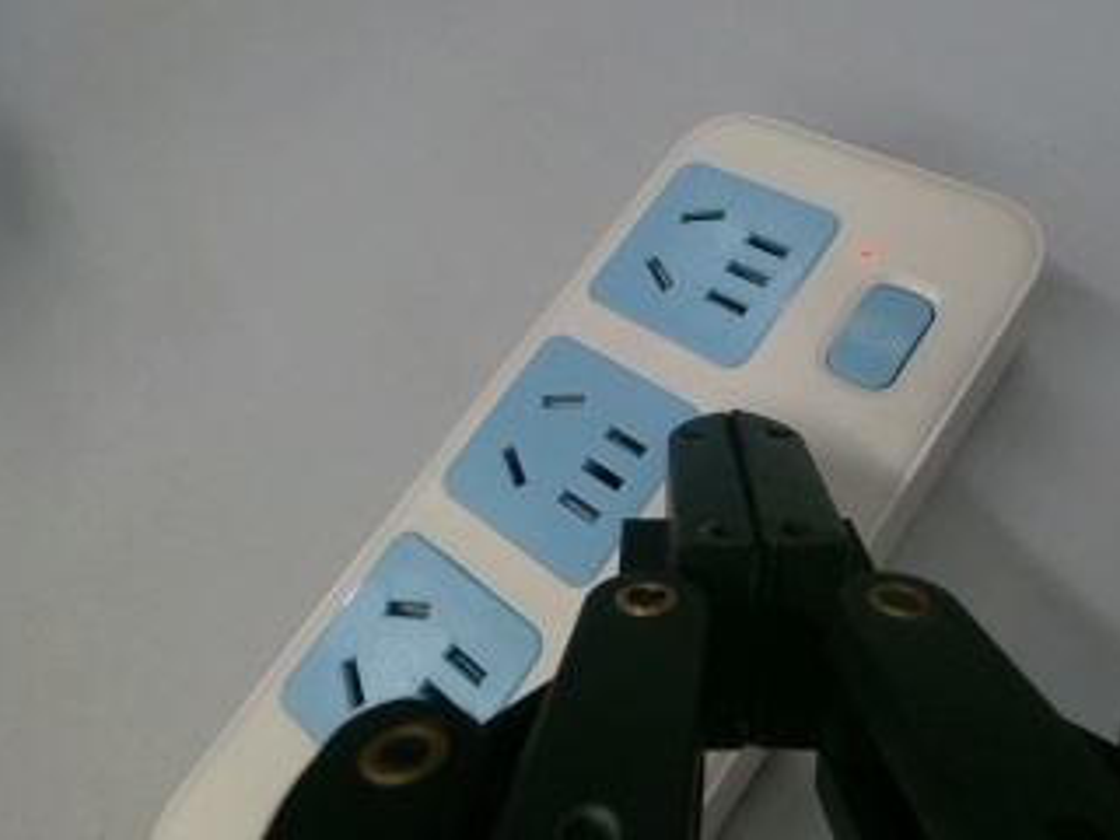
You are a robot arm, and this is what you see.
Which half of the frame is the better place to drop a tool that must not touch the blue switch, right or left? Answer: left
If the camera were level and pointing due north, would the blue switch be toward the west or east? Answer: east
